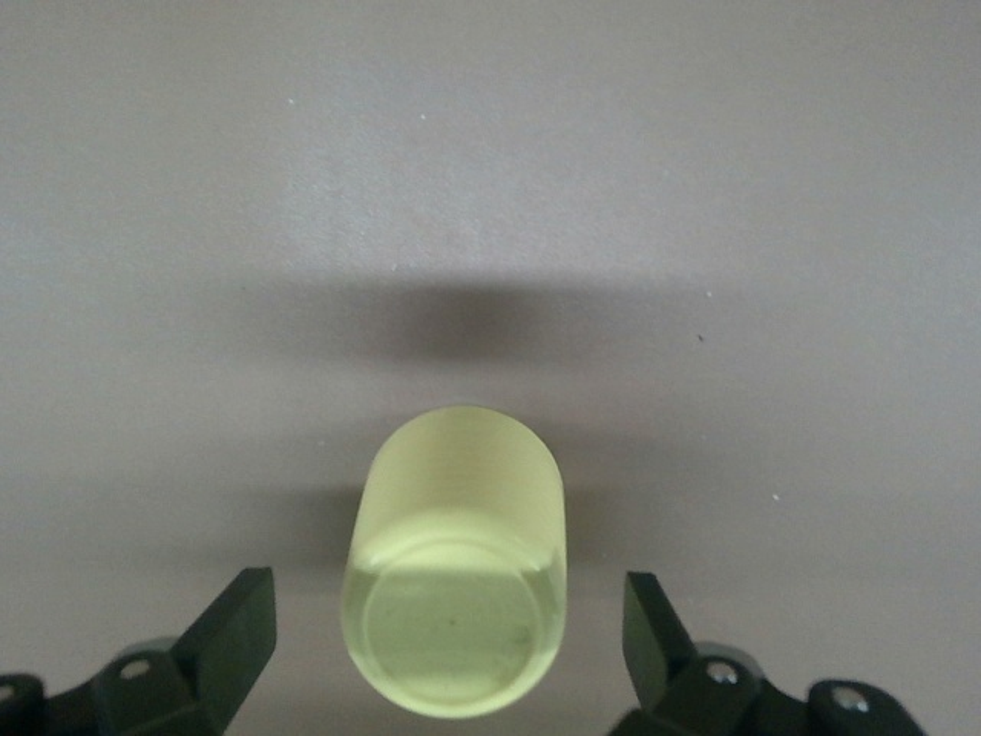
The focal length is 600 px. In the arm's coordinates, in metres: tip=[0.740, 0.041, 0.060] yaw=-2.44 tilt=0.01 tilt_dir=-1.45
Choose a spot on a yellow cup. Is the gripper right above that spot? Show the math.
Yellow cup: pixel (456, 575)
Going straight down, the gripper lands at: (455, 586)
Error right in the image ~ 0.001 m
Error up in the image ~ 0.014 m
Image right, in the arm's axes = (cos(yaw), sin(yaw)) = (cos(-2.44), sin(-2.44)) = (-0.764, -0.645)
Image up, in the arm's axes = (-sin(yaw), cos(yaw)) = (0.645, -0.764)
Move = error right * image right + error up * image up = 0.001 * (-0.764, -0.645) + 0.014 * (0.645, -0.764) = (0.008, -0.011) m
Target = tip + move = (0.740, 0.041) + (0.008, -0.011) = (0.748, 0.030) m
Distance to move = sqrt(0.008**2 + (-0.011)**2) = 0.014 m
Lined up (within 0.02 m)? 0.014 < 0.02, so yes
